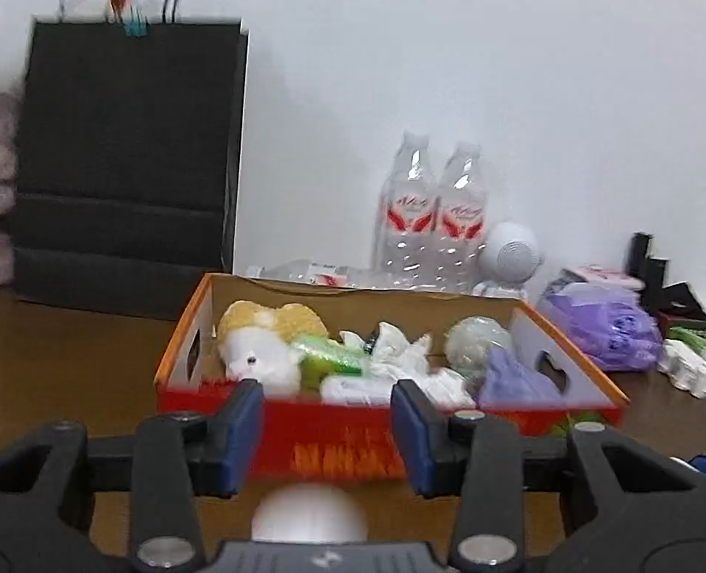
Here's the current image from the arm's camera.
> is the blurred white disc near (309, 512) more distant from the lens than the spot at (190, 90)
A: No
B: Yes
A
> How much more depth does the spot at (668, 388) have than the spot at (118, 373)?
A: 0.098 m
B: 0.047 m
A
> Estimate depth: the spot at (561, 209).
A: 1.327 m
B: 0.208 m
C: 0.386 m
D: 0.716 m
D
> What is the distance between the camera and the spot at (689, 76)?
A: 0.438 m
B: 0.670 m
B
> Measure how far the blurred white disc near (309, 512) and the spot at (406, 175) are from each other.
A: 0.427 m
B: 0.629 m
A
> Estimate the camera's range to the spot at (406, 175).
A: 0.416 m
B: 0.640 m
B
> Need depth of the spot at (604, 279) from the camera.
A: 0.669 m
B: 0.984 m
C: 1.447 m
A
